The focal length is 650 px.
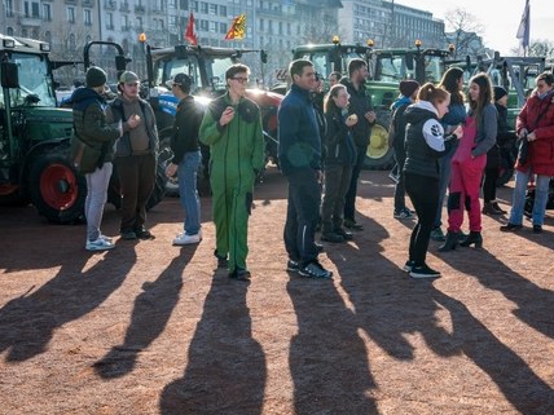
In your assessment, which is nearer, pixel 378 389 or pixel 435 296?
pixel 378 389

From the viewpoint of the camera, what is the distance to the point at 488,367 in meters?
4.34

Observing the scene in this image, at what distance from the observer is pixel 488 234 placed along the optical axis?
8412 millimetres

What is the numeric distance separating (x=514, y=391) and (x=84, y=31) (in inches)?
2764

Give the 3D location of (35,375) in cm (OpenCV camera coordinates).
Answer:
(-154, 107, 418)

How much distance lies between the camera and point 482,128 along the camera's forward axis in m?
7.77

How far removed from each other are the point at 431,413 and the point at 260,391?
995 millimetres

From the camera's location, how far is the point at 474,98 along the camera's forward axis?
7825mm

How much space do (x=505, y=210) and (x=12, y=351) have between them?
7922 millimetres

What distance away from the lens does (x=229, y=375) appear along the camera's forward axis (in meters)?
4.20

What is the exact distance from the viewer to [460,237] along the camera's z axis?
311 inches

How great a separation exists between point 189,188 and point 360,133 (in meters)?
2.33

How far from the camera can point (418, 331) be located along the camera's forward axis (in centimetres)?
499

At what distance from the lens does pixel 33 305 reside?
555 cm

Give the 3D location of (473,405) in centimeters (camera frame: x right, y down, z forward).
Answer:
(112, 113, 383)

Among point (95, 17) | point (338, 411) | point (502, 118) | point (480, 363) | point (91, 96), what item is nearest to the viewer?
point (338, 411)

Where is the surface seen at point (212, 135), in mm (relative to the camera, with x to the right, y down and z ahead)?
(-609, -690, 6151)

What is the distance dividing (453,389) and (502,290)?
90.2 inches

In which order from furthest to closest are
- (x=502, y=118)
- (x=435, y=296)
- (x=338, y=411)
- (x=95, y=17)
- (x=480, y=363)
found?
1. (x=95, y=17)
2. (x=502, y=118)
3. (x=435, y=296)
4. (x=480, y=363)
5. (x=338, y=411)

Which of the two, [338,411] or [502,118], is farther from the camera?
[502,118]

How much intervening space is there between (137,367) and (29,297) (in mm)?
1952

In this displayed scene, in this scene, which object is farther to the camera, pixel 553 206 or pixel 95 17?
pixel 95 17

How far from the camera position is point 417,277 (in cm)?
640
